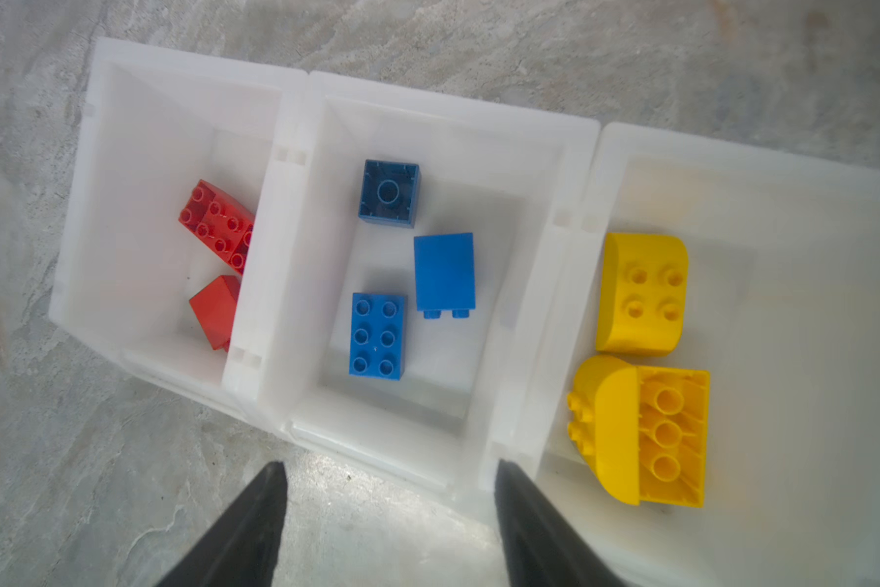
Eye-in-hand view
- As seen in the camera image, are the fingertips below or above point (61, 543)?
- In the camera image, the fingertips are above point (61, 543).
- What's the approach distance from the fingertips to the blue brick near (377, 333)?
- Something like 10.5 centimeters.
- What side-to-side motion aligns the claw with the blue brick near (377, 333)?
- 0.8 centimeters to the left, approximately.
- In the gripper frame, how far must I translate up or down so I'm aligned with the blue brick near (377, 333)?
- Shift 2.3 centimeters down.
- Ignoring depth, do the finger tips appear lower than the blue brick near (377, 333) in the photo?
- Yes.
